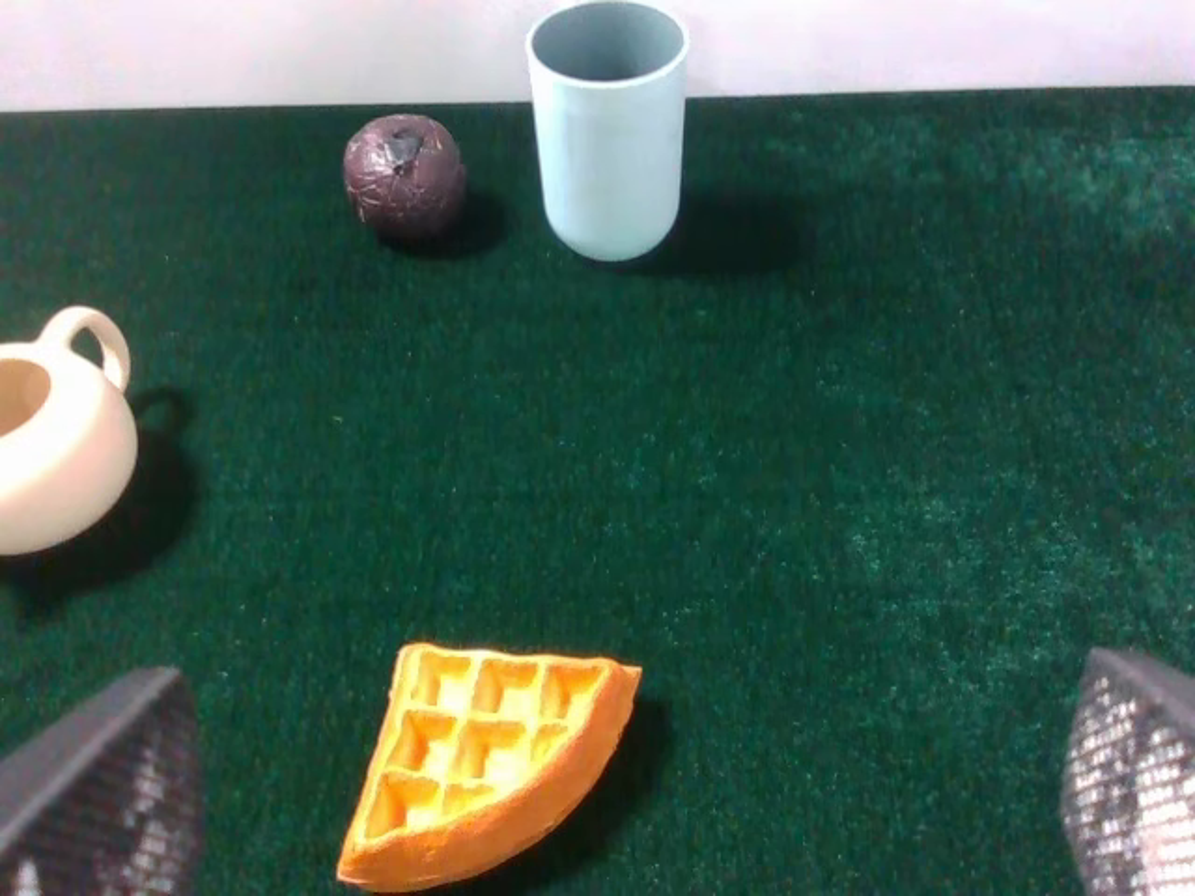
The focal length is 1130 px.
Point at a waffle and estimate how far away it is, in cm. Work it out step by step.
Position in the image: (490, 758)
Edges: (377, 742), (582, 801)
Span in pixels = sqrt((582 - 377)^2 + (801 - 742)^2) = 213 px
Real span ≈ 6.9 cm
Distance from the camera = focal length * real span / span in pixels = 1130 * 6.9 / 213 = 36.6 cm
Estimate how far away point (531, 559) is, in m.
0.455
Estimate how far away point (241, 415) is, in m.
0.508
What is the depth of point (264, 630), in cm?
43.7
